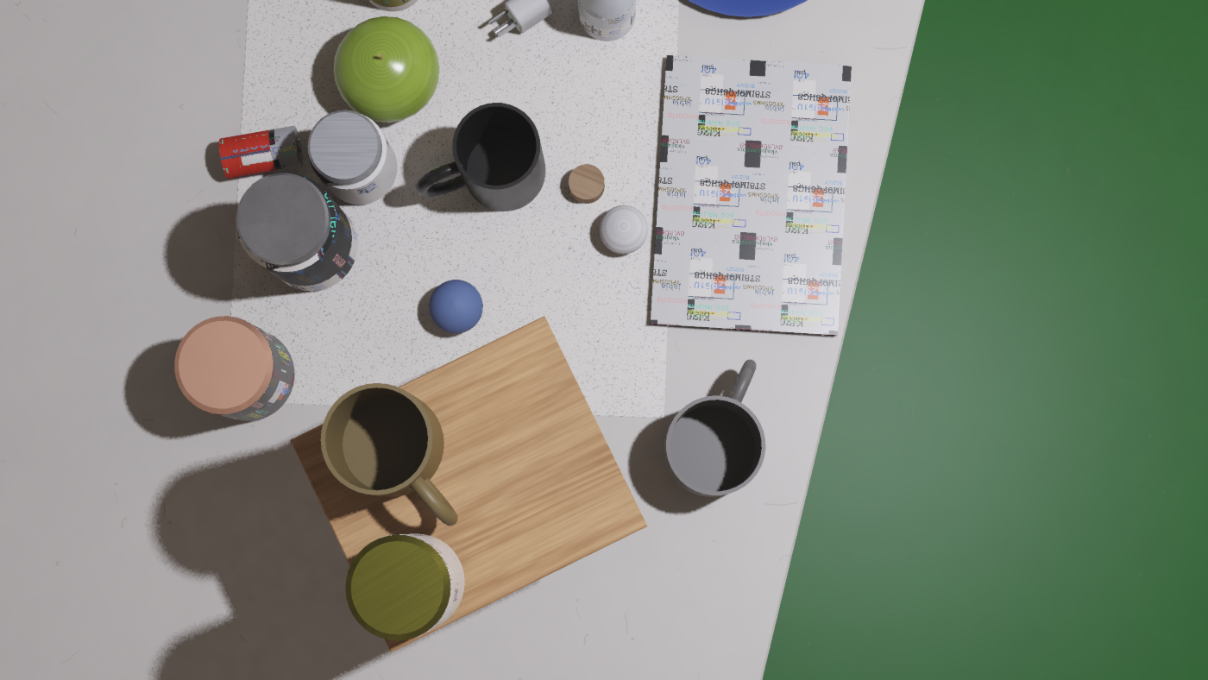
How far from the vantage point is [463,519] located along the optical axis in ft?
4.57

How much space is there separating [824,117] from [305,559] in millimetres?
544

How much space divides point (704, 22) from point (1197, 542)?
1082 millimetres

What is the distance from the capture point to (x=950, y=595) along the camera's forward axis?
2.38 meters

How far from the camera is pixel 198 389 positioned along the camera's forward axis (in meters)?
1.51

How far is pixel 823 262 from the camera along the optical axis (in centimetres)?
161.8

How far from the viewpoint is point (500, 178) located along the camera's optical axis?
5.358 feet

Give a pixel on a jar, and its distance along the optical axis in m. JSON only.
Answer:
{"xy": [296, 231], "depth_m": 1.483}

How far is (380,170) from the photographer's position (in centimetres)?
155.6

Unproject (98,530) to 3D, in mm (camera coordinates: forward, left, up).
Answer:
(1615, 402, -152)

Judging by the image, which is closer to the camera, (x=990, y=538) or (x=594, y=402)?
(x=594, y=402)

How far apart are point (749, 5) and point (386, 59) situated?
29.7cm

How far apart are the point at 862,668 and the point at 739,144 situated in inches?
37.17

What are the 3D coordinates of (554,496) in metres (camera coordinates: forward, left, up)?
(1.393, 0.034, -0.108)

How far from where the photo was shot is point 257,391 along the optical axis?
1.51 metres

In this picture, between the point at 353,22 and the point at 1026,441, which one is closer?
the point at 353,22

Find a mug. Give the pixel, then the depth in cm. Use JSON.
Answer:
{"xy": [492, 160], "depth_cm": 163.4}

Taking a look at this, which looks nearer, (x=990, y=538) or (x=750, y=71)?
(x=750, y=71)

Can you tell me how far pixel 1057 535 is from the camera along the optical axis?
2.39 m
